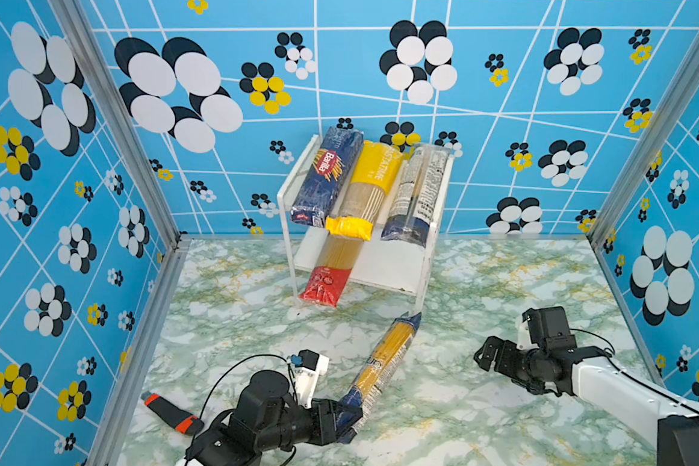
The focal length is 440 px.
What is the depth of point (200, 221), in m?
1.23
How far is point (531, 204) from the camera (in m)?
1.17
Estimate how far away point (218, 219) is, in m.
1.23
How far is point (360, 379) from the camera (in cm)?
78.0
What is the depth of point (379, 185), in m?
0.81
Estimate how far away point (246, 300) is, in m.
1.09
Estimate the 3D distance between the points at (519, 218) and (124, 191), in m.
1.01
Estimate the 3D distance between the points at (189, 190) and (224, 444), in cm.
75.3
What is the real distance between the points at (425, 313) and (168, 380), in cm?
60.0
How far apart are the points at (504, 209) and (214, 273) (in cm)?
79.3
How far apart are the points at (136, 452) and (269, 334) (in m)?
0.35
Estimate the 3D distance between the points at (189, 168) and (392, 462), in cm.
83.4
